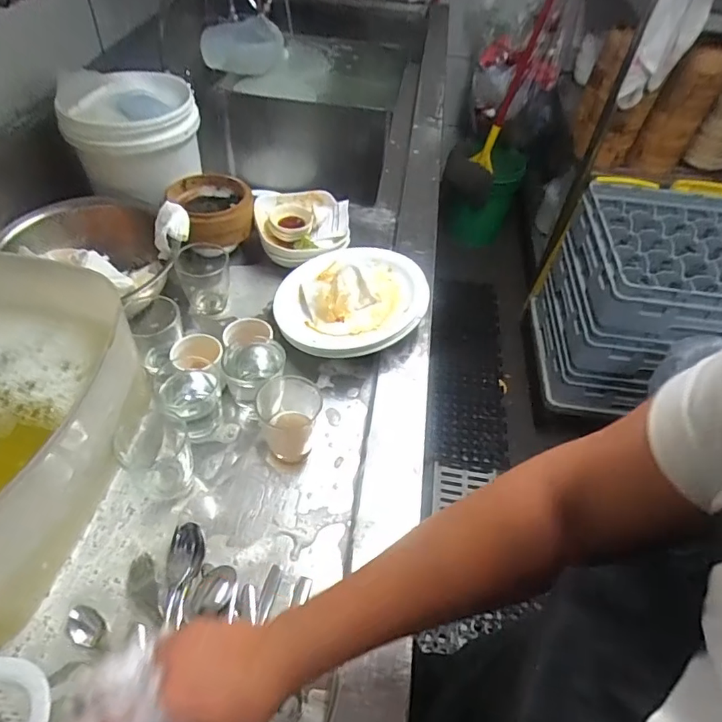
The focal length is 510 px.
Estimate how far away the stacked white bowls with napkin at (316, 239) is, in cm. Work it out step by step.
Edges: (255, 227), (349, 227)
Physical span ≈ 16.6 cm
Span in the image = 349 - 255 = 94 px
Distance from the camera = focal length × physical span / span in the image = 510 × 16.6 / 94 = 90.1 cm
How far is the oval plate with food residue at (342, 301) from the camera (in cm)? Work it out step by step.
Edges: (273, 303), (429, 303)
Physical span ≈ 24.0 cm
Span in the image = 429 - 273 = 156 px
Distance from the camera = focal length × physical span / span in the image = 510 × 24.0 / 156 = 78.5 cm
